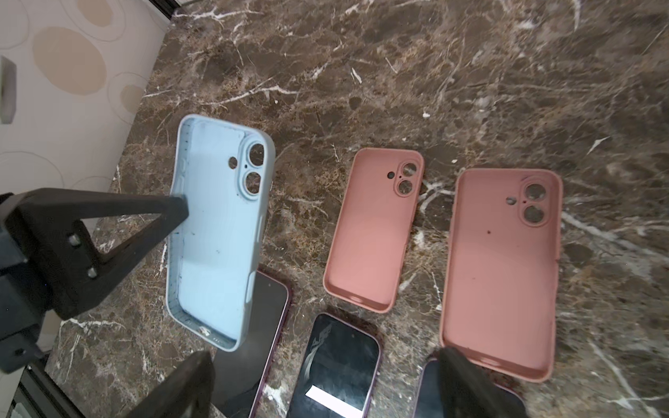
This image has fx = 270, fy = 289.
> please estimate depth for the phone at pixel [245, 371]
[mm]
289 mm
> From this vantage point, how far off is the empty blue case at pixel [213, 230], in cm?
18.9 cm
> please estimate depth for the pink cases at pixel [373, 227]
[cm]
27.0 cm
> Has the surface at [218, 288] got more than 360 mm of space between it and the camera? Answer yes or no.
no
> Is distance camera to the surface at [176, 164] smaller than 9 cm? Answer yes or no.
no
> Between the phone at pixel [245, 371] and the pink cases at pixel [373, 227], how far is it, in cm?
20.5 cm
